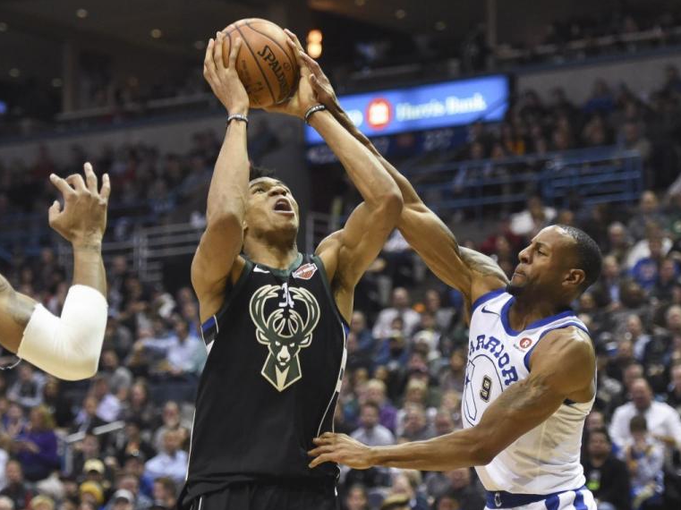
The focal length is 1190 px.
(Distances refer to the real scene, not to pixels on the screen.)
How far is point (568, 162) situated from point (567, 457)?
1181 cm

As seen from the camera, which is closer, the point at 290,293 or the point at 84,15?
the point at 290,293

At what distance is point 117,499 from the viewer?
36.4ft

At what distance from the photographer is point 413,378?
1202 cm

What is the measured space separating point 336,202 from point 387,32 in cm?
1136

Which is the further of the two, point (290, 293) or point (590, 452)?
point (590, 452)

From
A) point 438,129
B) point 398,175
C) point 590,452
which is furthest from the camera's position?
point 438,129

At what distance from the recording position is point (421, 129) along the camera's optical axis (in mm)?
20642

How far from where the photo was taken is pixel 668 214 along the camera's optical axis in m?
13.9

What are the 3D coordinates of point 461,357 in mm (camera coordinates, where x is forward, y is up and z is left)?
(12149, -1042, -1229)

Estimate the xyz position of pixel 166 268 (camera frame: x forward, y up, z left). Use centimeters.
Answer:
(1945, -23, 283)

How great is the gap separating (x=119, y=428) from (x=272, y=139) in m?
9.24

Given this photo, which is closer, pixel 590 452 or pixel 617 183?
pixel 590 452

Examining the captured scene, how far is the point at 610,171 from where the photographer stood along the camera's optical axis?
55.1ft

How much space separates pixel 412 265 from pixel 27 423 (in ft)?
19.5

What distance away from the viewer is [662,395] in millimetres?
10555

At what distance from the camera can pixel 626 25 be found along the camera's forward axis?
70.1 feet

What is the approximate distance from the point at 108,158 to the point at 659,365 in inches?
622

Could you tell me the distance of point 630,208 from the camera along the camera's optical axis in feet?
49.6

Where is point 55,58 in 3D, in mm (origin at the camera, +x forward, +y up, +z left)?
(31687, 5212, 7550)

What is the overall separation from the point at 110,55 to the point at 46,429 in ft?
58.9

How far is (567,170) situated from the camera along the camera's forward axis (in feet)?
55.5

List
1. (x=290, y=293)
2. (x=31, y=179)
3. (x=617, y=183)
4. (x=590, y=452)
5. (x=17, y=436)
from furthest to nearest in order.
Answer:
1. (x=31, y=179)
2. (x=617, y=183)
3. (x=17, y=436)
4. (x=590, y=452)
5. (x=290, y=293)
